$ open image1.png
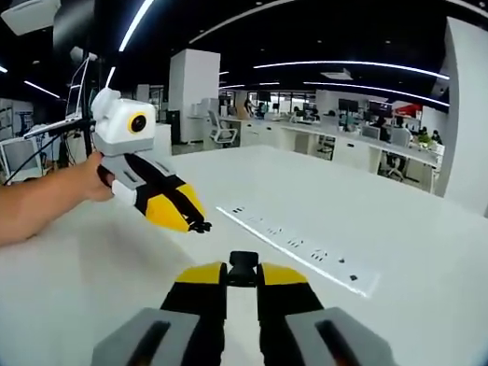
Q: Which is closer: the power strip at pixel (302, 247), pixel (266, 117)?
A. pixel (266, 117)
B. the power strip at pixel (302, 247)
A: B. the power strip at pixel (302, 247)
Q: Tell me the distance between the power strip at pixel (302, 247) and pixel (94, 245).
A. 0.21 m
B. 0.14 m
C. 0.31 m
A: C. 0.31 m
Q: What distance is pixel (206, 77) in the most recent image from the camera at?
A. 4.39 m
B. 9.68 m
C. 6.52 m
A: A. 4.39 m
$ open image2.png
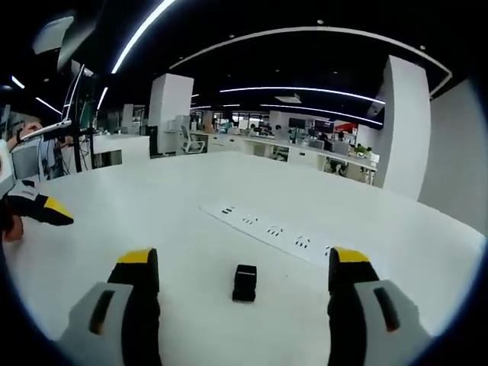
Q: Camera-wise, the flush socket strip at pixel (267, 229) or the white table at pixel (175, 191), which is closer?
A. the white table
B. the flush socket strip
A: B. the flush socket strip
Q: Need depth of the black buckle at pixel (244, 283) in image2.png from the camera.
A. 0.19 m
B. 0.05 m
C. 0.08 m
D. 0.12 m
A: D. 0.12 m
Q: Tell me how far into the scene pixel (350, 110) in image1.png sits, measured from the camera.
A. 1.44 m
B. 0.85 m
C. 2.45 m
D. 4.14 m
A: D. 4.14 m
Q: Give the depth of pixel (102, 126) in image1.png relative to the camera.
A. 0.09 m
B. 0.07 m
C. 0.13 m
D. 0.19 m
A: D. 0.19 m
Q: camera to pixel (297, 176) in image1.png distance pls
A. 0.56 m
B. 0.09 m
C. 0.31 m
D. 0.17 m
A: A. 0.56 m
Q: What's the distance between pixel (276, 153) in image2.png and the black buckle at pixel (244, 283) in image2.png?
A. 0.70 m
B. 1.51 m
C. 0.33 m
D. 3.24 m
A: D. 3.24 m
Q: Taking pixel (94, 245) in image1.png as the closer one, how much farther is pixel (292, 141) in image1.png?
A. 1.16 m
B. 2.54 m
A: B. 2.54 m
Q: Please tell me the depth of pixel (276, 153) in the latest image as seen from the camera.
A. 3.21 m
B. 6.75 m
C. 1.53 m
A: A. 3.21 m
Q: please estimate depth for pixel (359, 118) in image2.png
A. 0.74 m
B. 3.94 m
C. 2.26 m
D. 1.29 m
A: B. 3.94 m
